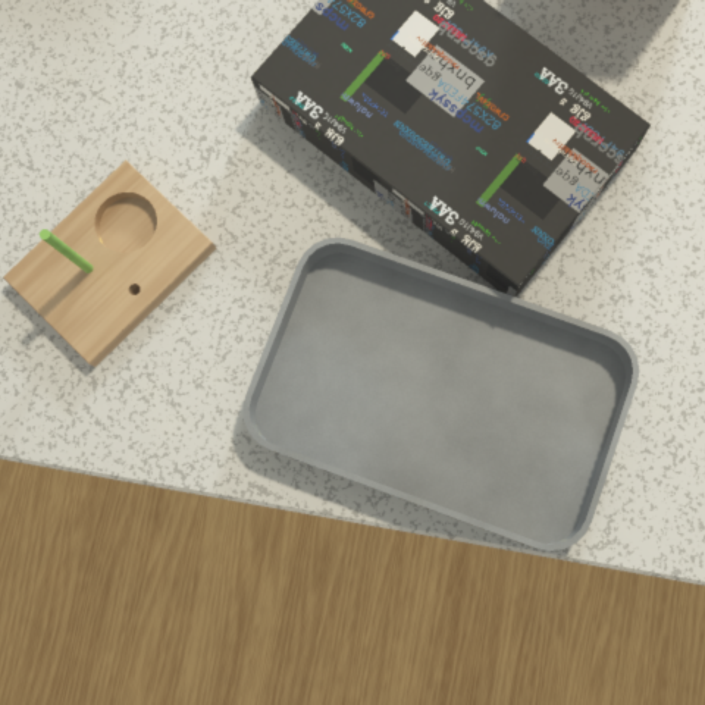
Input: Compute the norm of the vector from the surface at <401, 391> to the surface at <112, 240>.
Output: 171 millimetres.
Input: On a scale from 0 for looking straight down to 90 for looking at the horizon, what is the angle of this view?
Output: 11°.
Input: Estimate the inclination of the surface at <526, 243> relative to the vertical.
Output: 90°.
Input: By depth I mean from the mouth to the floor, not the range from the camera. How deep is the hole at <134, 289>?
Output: 8 millimetres.
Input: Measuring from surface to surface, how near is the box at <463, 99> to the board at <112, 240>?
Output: 72 millimetres.
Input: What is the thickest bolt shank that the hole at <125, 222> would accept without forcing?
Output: 32 millimetres.
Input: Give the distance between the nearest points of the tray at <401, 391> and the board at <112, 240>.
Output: 47 millimetres.
